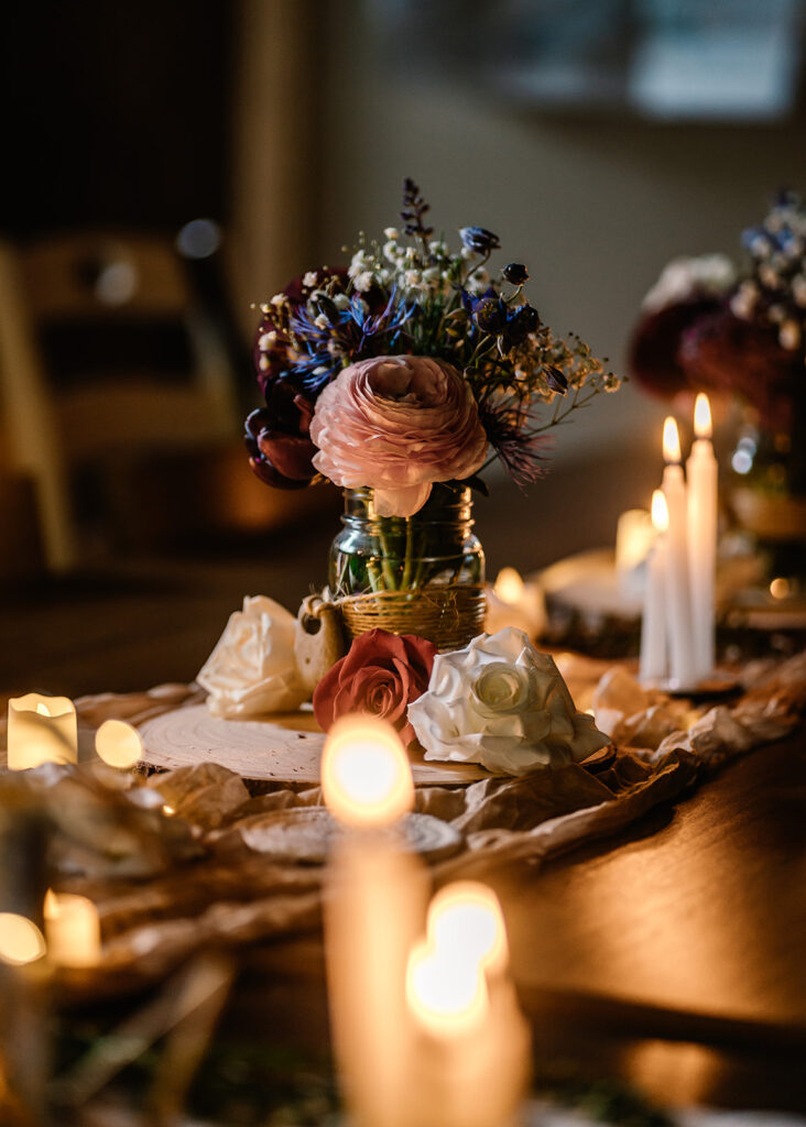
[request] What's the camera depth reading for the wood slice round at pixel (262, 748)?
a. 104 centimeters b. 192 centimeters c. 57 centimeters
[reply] a. 104 centimeters
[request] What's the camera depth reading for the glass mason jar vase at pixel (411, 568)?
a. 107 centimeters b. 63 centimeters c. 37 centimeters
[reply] a. 107 centimeters
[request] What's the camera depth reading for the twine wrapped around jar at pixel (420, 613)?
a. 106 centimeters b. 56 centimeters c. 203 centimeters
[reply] a. 106 centimeters
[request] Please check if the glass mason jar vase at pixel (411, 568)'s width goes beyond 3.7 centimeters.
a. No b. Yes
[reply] b. Yes
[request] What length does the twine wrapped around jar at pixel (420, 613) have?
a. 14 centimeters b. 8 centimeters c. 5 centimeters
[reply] b. 8 centimeters
